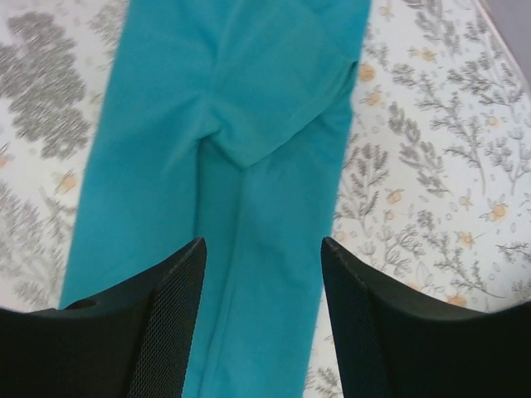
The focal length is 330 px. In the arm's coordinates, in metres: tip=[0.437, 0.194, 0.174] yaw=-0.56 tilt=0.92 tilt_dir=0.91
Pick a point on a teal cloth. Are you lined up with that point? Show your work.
Teal cloth: pixel (220, 143)
Where the gripper would land, going straight down: (244, 229)
Gap right in the picture ~ -0.022 m
Gap up in the picture ~ 0.076 m
Picture right, in the arm's axes = (cos(yaw), sin(yaw)) = (cos(-0.56), sin(-0.56)) = (0.847, -0.531)
Picture up, in the arm's axes = (-sin(yaw), cos(yaw)) = (0.531, 0.847)
Move = gap right * picture right + gap up * picture up = -0.022 * (0.847, -0.531) + 0.076 * (0.531, 0.847) = (0.022, 0.076) m
New position = tip + move = (0.437, 0.194) + (0.022, 0.076) = (0.459, 0.270) m
Distance to move = sqrt(0.022**2 + 0.076**2) = 0.079 m
Lined up (within 0.02 m)? 0.079 >= 0.02, so no
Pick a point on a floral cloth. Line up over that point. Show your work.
Floral cloth: pixel (434, 199)
Where the gripper would land, going straight down: (244, 229)
Gap right in the picture ~ 0.192 m
Gap up in the picture ~ 0.029 m
Picture right, in the arm's axes = (cos(yaw), sin(yaw)) = (cos(-0.56), sin(-0.56)) = (0.847, -0.531)
Picture up, in the arm's axes = (-sin(yaw), cos(yaw)) = (0.531, 0.847)
Move = gap right * picture right + gap up * picture up = 0.192 * (0.847, -0.531) + 0.029 * (0.531, 0.847) = (0.178, -0.077) m
New position = tip + move = (0.437, 0.194) + (0.178, -0.077) = (0.615, 0.117) m
Distance to move = sqrt(0.178**2 + (-0.077)**2) = 0.194 m
Lined up before moving (within 0.02 m)? 0.194 >= 0.02, so no
